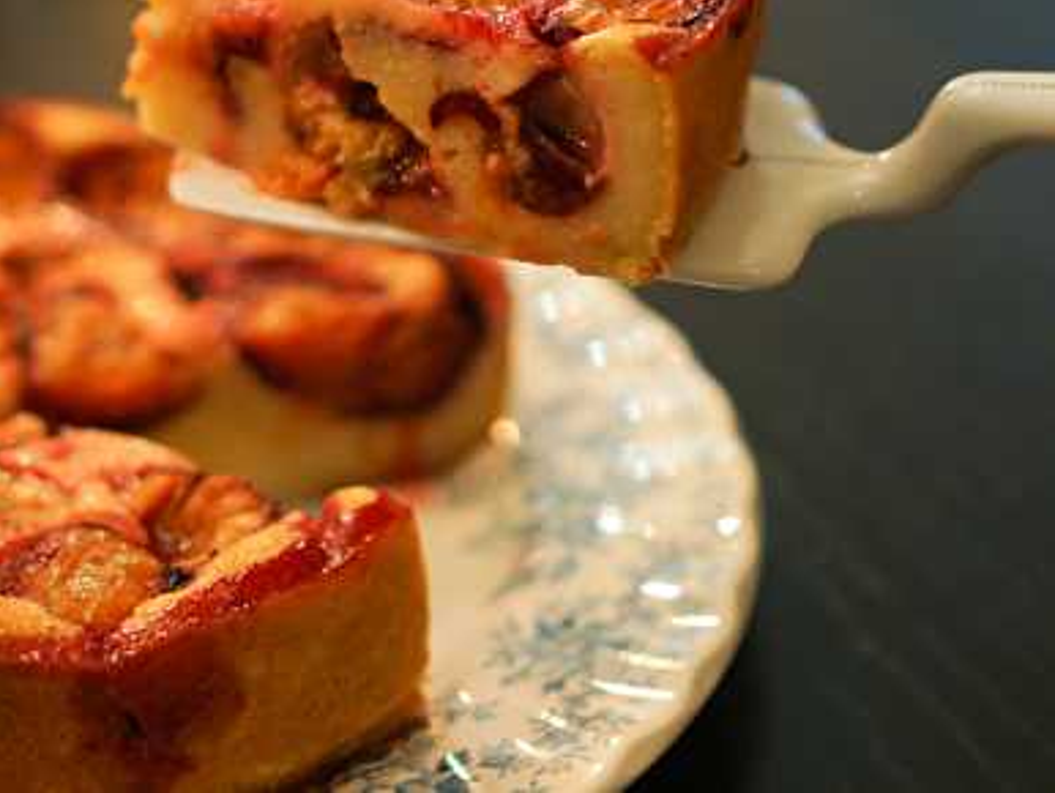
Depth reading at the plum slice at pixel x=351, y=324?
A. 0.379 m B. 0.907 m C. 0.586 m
C
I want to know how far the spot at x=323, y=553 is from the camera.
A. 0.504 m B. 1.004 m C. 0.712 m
A
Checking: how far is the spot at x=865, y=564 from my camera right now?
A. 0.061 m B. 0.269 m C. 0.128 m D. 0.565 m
D
